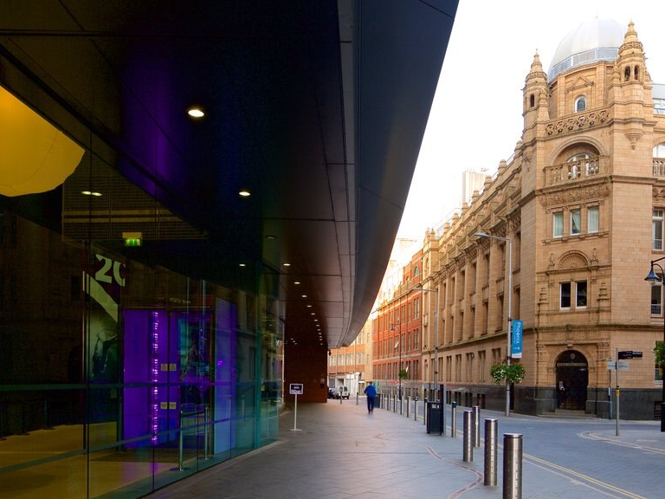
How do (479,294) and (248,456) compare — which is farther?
(479,294)

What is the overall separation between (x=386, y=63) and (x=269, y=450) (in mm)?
13024

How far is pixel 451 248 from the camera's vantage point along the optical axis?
2946 inches

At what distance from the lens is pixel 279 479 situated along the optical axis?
12845 mm

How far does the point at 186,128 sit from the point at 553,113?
43.0 metres

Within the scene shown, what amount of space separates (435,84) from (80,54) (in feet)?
11.4

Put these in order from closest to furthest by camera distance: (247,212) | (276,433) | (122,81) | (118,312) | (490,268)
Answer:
1. (122,81)
2. (118,312)
3. (247,212)
4. (276,433)
5. (490,268)

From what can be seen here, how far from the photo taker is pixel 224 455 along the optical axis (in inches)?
620

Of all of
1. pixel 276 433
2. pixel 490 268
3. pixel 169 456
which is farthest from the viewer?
pixel 490 268

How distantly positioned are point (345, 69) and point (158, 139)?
12.3 feet

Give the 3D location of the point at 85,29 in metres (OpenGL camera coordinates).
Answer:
(-2.06, 1.84, -6.59)

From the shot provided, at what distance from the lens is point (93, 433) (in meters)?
9.01

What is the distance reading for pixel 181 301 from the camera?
1279cm

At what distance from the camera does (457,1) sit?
614 centimetres

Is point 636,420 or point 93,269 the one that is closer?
point 93,269

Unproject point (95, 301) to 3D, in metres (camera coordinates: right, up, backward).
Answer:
(-2.74, -0.61, -9.14)

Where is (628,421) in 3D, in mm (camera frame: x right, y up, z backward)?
(15219, -8855, -39069)

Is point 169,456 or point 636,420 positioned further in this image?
point 636,420

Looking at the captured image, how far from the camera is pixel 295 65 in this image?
7.15m

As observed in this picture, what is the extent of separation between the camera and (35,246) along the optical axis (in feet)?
25.2

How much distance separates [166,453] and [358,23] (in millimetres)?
7972

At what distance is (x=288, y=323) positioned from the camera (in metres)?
42.5

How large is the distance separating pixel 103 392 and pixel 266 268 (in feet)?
39.4
